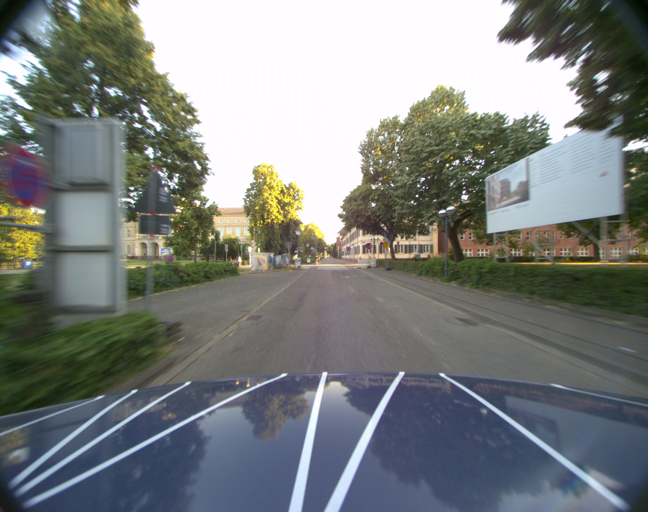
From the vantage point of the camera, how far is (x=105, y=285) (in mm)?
2819

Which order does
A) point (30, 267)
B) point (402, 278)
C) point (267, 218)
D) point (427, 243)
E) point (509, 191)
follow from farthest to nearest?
point (267, 218) → point (427, 243) → point (402, 278) → point (509, 191) → point (30, 267)

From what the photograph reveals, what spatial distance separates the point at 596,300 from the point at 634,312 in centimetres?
69

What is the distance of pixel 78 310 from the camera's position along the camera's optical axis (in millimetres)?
2901

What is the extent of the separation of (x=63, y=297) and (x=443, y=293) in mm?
10457

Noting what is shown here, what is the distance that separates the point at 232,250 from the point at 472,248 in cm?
4879

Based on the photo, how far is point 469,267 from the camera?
9905 millimetres

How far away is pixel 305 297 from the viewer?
365 inches

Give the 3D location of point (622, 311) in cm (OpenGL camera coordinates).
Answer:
(626, -111, -480)

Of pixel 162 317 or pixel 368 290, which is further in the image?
pixel 368 290

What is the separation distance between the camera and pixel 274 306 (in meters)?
7.88

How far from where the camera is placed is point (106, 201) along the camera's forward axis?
284 centimetres

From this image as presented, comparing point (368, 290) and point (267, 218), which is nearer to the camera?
point (368, 290)

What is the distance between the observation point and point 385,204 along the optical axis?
22563 millimetres

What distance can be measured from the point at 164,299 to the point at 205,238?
18.7m

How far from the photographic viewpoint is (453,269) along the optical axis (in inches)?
444

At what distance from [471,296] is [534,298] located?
74.1 inches

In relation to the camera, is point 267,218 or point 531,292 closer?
point 531,292

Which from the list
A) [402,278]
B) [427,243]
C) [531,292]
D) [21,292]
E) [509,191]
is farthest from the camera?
[427,243]

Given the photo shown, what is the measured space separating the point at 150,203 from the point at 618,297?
9299 mm

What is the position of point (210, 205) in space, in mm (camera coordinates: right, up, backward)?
(-12471, 5795, -24793)

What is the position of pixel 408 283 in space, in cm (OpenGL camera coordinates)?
(468, -139, -1272)

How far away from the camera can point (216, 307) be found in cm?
745
